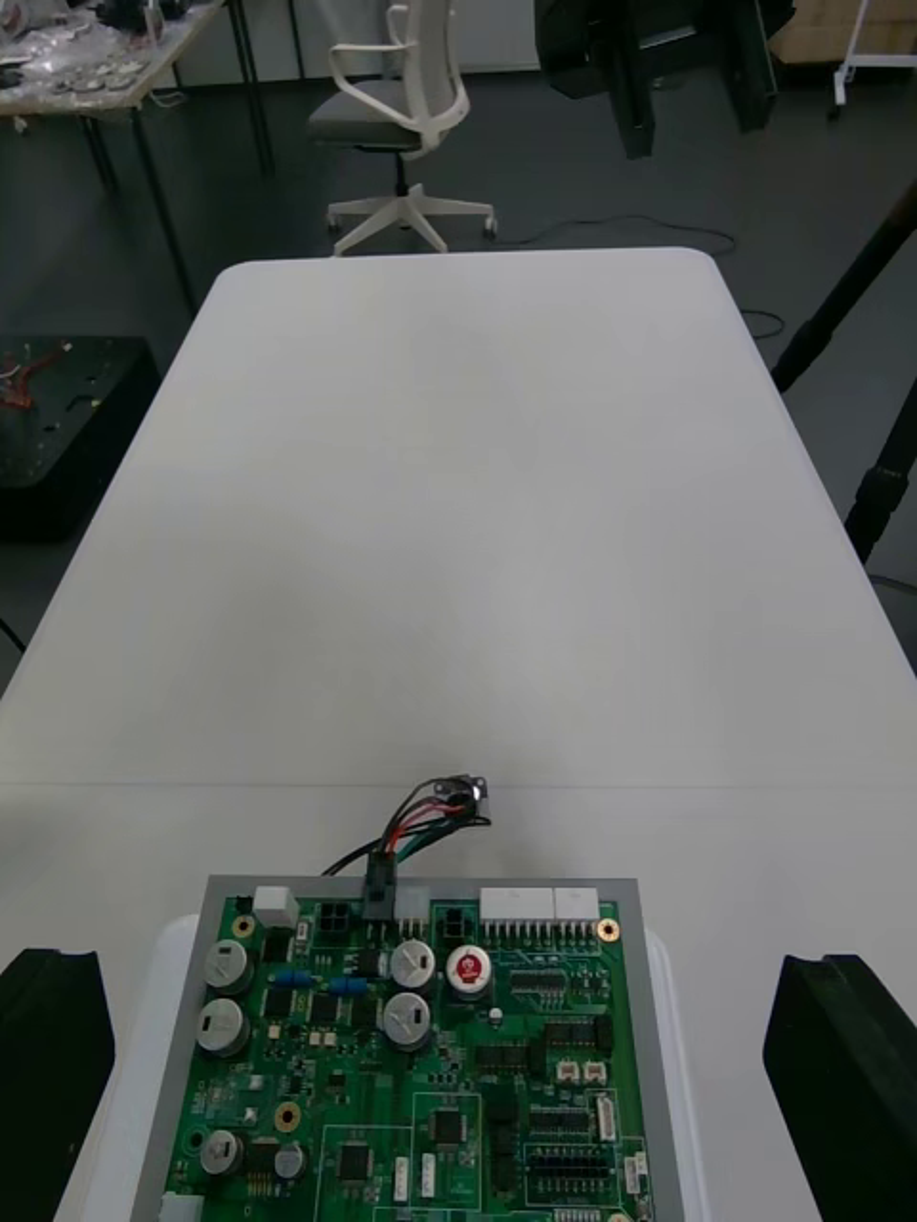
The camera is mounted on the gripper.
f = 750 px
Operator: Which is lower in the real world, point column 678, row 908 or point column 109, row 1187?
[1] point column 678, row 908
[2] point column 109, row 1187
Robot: 1
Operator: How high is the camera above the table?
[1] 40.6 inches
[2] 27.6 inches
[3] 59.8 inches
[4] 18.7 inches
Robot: 4
